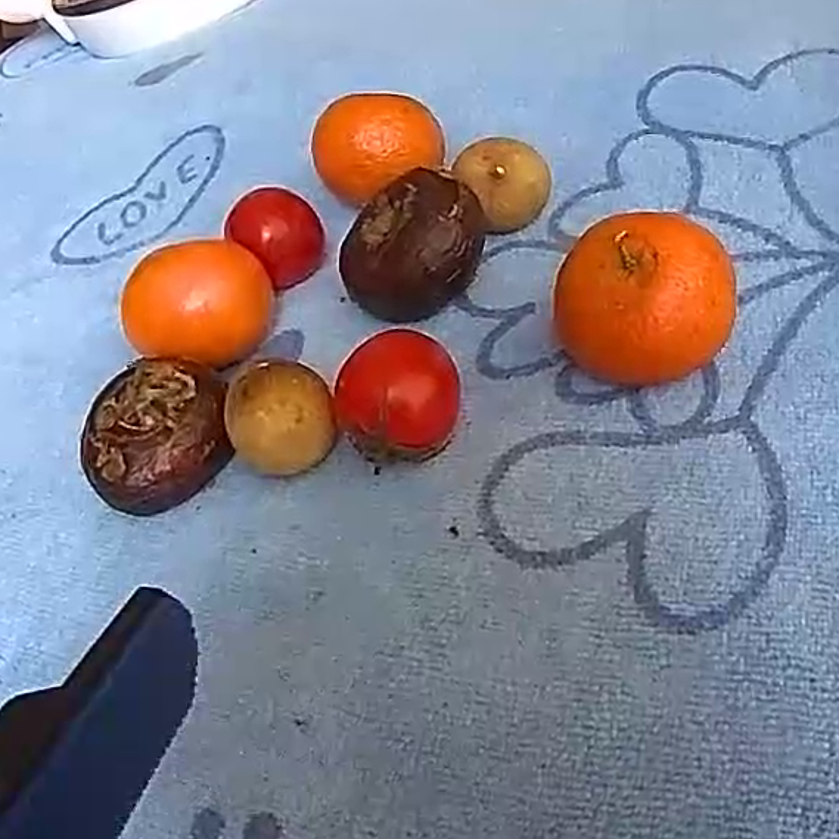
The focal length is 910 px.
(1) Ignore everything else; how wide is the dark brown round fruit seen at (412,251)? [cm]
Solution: 3.9
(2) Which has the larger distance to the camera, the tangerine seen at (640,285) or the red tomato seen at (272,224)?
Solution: red tomato
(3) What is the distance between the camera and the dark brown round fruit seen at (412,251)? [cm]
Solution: 21.8
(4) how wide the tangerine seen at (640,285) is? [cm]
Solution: 3.8
